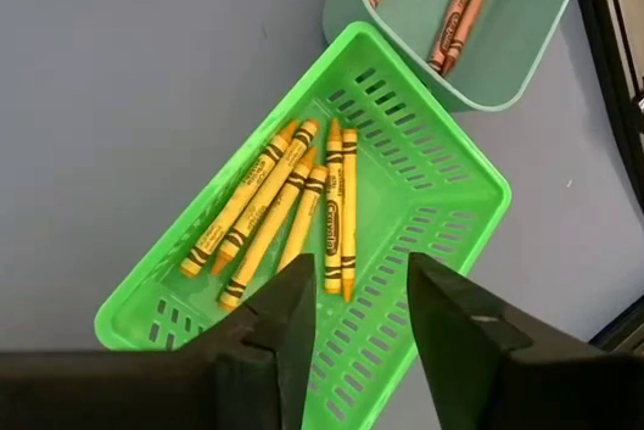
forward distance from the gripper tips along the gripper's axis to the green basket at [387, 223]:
11 cm
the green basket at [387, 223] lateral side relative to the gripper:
right
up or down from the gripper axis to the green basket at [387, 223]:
down
